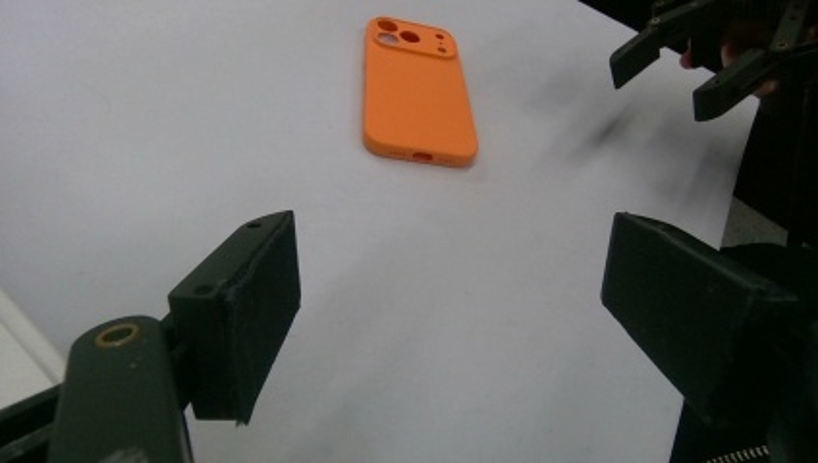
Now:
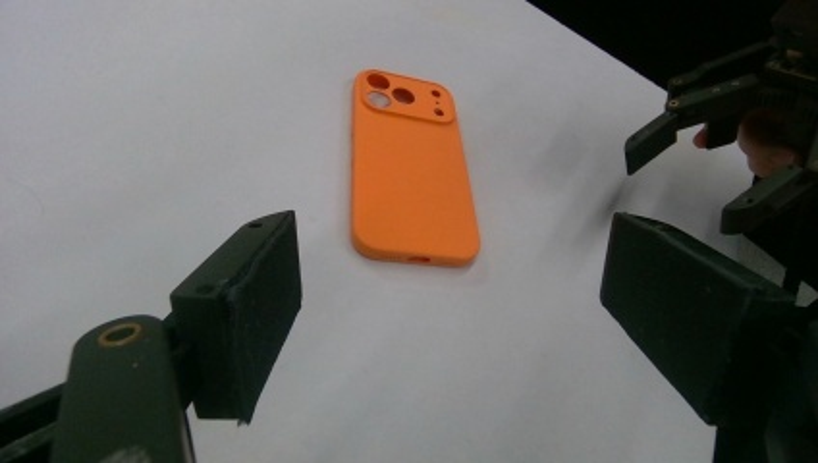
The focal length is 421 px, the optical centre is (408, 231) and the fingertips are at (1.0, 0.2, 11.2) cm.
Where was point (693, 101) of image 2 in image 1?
[673, 16]
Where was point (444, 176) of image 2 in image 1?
[446, 96]
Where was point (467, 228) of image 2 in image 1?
[467, 132]
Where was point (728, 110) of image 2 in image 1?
[706, 24]
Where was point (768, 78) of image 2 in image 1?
out of view
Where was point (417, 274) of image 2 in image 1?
[421, 169]
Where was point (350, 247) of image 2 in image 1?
[361, 147]
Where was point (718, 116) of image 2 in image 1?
[698, 31]
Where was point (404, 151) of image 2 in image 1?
[410, 76]
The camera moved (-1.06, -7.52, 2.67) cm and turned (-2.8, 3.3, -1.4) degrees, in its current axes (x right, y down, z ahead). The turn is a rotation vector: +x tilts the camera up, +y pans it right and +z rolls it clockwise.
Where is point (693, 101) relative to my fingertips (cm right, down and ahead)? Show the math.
Same point in image 1: (673, 16)
Lens distortion: small
Without the rotation = (673, 16) rotated by (2.8, -3.3, 1.4) degrees = (652, 4)
Parallax in y = 4 - 101 = -97 px
Pixels from centre = 4 - 231 = -227 px
Depth = (focal length × move down - pixels from centre × move ahead) / parallax = (421 × (-7.52) - (-227) × 2.67) / (-97) = (-3165.92 - (-606.09)) / (-97) = -2559.83 / (-97) = 26.4 cm
Right of the camera ≈ 18.1 cm
Down from the camera ≈ -8.3 cm
From the fingertips = (right, down, depth) - fingertips = (18.1, -8.3, 26.4) - (1.0, 0.2, 11.2) = (17.1, -8.5, 15.2) cm
Would the fingertips close on that exact spot? no
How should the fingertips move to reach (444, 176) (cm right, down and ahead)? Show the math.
Same point in image 1: (446, 96)
Lens distortion: small
Without the rotation = (446, 96) rotated by (2.8, -3.3, 1.4) degrees = (426, 74)
Parallax in y = 74 - 176 = -102 px
Pixels from centre = 74 - 231 = -157 px
Depth = (focal length × move down - pixels from centre × move ahead) / parallax = (421 × (-7.52) - (-157) × 2.67) / (-102) = (-3165.92 - (-419.19)) / (-102) = -2746.73 / (-102) = 26.9 cm
Right of the camera = (x - centre x) × depth / focal length = (444 - 408) × 26.9 / 421 = 2.3 cm
Down from the camera = (y - centre y) × depth / focal length = (176 - 231) × 26.9 / 421 = -3.5 cm
From the fingertips = (right, down, depth) - fingertips = (2.3, -3.5, 26.9) - (1.0, 0.2, 11.2) = (1.3, -3.7, 15.7) cm
Would the fingertips close on that exact spot? no
